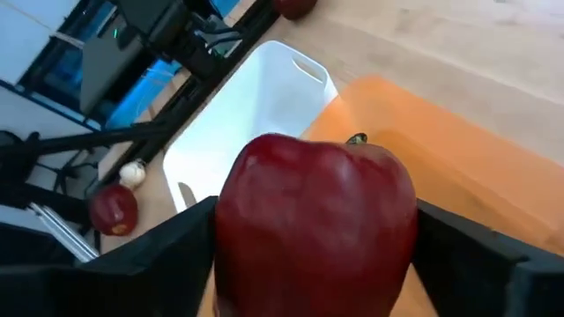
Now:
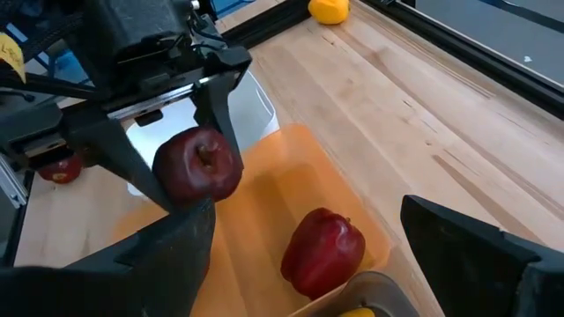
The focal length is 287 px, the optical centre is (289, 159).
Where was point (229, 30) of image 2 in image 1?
[238, 20]
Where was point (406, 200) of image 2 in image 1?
on the gripper
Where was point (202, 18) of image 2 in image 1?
[208, 20]
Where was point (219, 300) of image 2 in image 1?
out of view
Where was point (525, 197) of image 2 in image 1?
out of view
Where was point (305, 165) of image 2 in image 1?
[386, 129]
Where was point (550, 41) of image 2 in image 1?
out of view
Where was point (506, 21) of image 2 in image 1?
out of view
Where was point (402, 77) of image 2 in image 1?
out of view
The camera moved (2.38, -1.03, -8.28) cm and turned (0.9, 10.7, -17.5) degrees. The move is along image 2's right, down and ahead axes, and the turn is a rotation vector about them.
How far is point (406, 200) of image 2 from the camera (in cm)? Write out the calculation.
In image 1: it moves with the camera, so can't triangulate
Estimated depth ≈ 10.5 cm
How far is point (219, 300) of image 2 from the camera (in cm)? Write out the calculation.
In image 1: out of view, so can't triangulate
Estimated depth ≈ 30.9 cm
